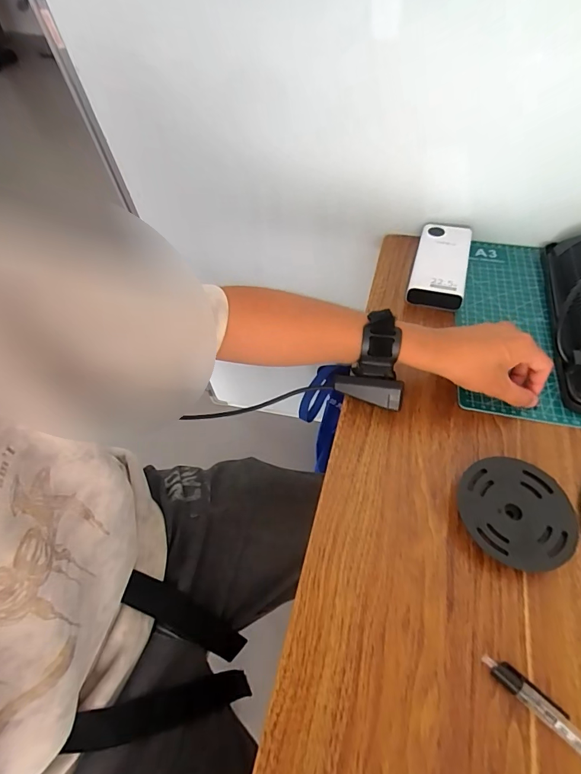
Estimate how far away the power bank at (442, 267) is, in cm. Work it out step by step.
Edge pixels: (446, 224), (432, 307)
True span ≈ 11.1 cm
Apparent span = √((446 − 432)² + (307 − 224)²) = 84 px
Focal length ≈ 400 px
Depth = focal length × true span / apparent span = 400 × 11.1 / 84 = 52.9 cm
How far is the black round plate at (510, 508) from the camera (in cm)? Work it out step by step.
Edge pixels: (459, 515), (577, 515)
True span ≈ 10.2 cm
Apparent span = 577 − 459 = 118 px
Depth = focal length × true span / apparent span = 400 × 10.2 / 118 = 34.6 cm
